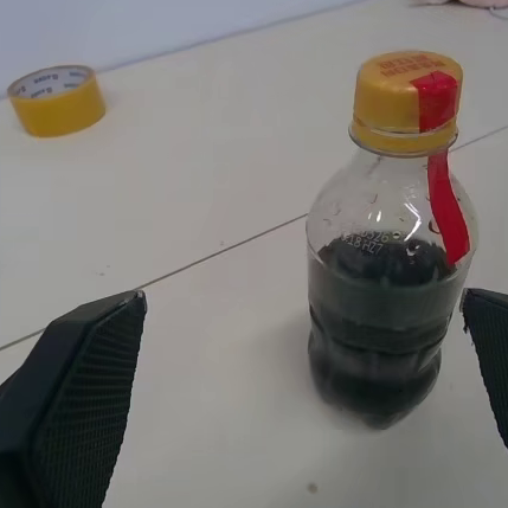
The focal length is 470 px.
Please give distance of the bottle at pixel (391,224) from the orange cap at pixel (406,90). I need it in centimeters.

4.3cm

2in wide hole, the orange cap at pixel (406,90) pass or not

Yes

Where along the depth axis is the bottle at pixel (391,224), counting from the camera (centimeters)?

14.9cm

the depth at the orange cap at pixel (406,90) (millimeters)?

123mm

